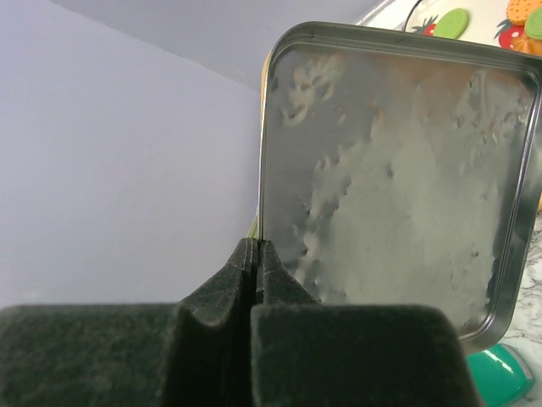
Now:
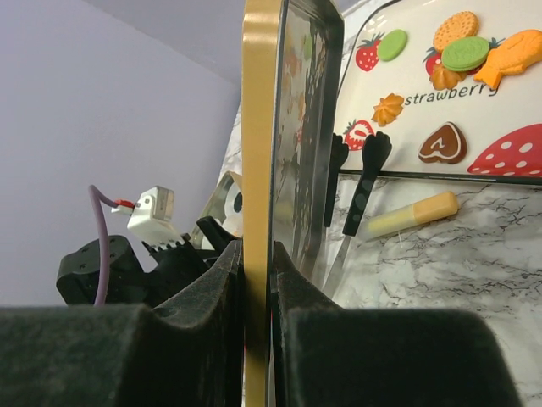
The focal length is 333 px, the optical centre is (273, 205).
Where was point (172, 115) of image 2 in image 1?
[207, 131]
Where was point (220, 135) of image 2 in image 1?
[256, 146]
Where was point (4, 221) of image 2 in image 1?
[57, 254]
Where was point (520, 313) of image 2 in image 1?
out of view
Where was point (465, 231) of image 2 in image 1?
out of view
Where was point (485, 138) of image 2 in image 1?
out of view
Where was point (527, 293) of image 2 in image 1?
out of view
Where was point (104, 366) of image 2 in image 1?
on the gripper
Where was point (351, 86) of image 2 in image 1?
hidden
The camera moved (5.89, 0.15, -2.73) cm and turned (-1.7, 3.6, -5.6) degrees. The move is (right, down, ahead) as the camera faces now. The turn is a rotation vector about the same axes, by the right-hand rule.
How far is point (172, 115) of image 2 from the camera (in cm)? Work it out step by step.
In image 1: (207, 131)
Lens distortion: small
Corrected for the turn = (207, 131) rotated by (1.7, -3.6, 5.6) degrees = (193, 112)
Parallax in x = 193 - 172 = 21 px
Pixels from centre = 193 - 273 = -80 px
Depth = (focal length * move right - pixels from centre * move ahead) / parallax = (333 * 5.89 - (-80) * (-2.73)) / 21 = (1961.37 - 218.4) / 21 = 1742.97 / 21 = 83.0 cm
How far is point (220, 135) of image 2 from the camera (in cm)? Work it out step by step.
In image 1: (256, 146)
Lens distortion: small
Corrected for the turn = (256, 146) rotated by (1.7, -3.6, 5.6) degrees = (241, 133)
Parallax in x = 241 - 220 = 21 px
Pixels from centre = 241 - 273 = -32 px
Depth = (focal length * move right - pixels from centre * move ahead) / parallax = (333 * 5.89 - (-32) * (-2.73)) / 21 = (1961.37 - 87.36) / 21 = 1874.01 / 21 = 89.2 cm
